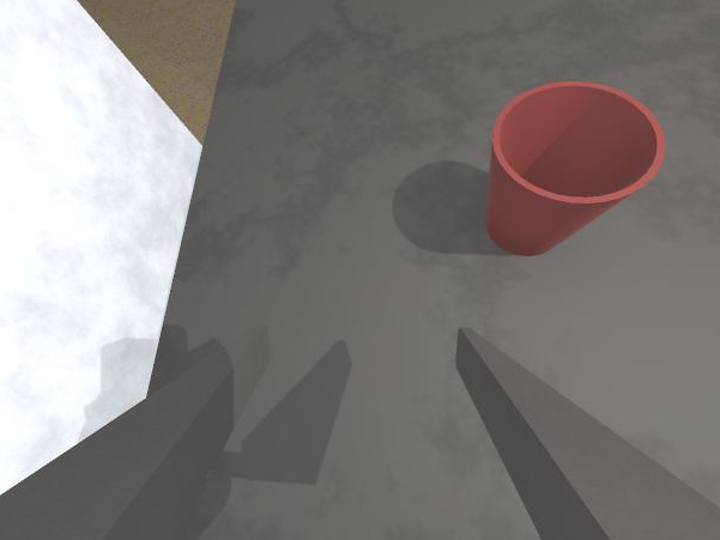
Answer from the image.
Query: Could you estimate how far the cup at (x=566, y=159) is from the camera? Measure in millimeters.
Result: about 191 millimeters
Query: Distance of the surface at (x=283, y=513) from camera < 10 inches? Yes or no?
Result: yes
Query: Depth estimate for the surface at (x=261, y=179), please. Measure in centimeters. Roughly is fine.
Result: about 27 centimeters
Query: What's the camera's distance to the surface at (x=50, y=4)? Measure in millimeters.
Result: about 413 millimeters
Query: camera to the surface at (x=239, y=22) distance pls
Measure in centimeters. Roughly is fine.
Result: about 36 centimeters
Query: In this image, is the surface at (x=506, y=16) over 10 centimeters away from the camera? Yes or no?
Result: yes
